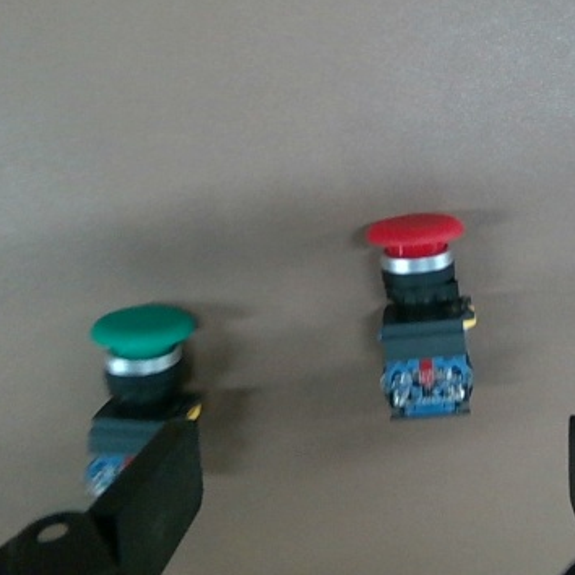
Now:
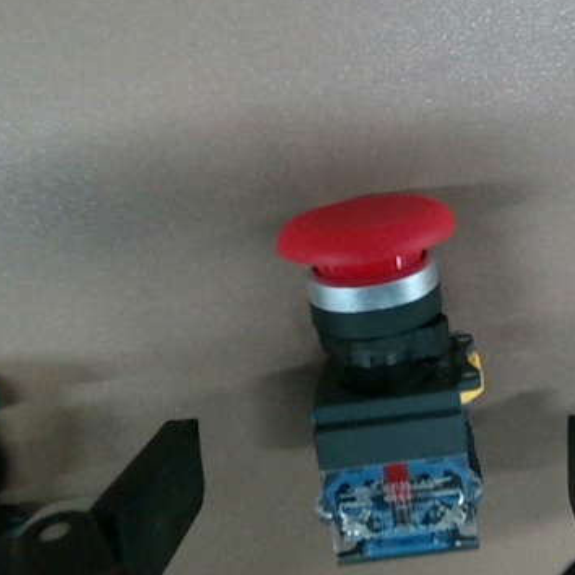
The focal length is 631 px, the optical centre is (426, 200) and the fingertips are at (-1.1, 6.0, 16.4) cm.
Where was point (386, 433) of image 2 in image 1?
[421, 342]
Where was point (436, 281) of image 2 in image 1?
[451, 260]
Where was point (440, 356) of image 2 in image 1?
[453, 301]
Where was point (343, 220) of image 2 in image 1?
[400, 224]
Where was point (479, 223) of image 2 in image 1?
[477, 232]
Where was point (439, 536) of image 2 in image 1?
[448, 404]
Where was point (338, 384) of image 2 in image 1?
[395, 313]
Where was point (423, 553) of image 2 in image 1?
[438, 414]
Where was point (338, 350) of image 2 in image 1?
[397, 294]
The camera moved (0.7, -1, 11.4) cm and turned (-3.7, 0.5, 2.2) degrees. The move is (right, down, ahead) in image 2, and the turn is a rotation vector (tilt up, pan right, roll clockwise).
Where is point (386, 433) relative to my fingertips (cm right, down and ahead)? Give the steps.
Same point in image 1: (421, 342)
Lens distortion: small
Without the rotation = (421, 342) rotated by (3.7, -0.5, -2.2) degrees = (420, 300)
Parallax in y = 300 − 433 = -133 px
Pixels from centre = 300 − 200 = 100 px
Depth = (focal length × move down − pixels from centre × move ahead) / parallax = (631 × (-1) − 100 × 11.4) / (-133) = (-631 − 1140) / (-133) = -1771 / (-133) = 13.3 cm
Right of the camera = (x − centre x) × depth / focal length = (386 − 426) × 13.3 / 631 = -0.8 cm
Down from the camera = (y − centre y) × depth / focal length = (433 − 200) × 13.3 / 631 = 4.9 cm
From the fingertips = (right, down, depth) − fingertips = (-0.8, 4.9, 13.3) − (-1.1, 6.0, 16.4) = (0.3, -1.1, -3.1) cm
Between the fingers? maybe
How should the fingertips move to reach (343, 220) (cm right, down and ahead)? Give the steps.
Same point in image 1: (400, 224)
Lens distortion: small
Without the rotation = (400, 224) rotated by (3.7, -0.5, -2.2) degrees = (395, 184)
Parallax in x = 395 − 343 = 52 px
Pixels from centre = 395 − 426 = -31 px
Depth = (focal length × move right − pixels from centre × move ahead) / parallax = (631 × 0.7 − (-31) × 11.4) / 52 = (441.7 − (-353.4)) / 52 = 795.1 / 52 = 15.3 cm
Right of the camera = (x − centre x) × depth / focal length = (343 − 426) × 15.3 / 631 = -2.0 cm
Down from the camera = (y − centre y) × depth / focal length = (220 − 200) × 15.3 / 631 = 0.5 cm
From the fingertips = (right, down, depth) − fingertips = (-2.0, 0.5, 15.3) − (-1.1, 6.0, 16.4) = (-0.9, -5.5, -1.1) cm
Between the fingers? no
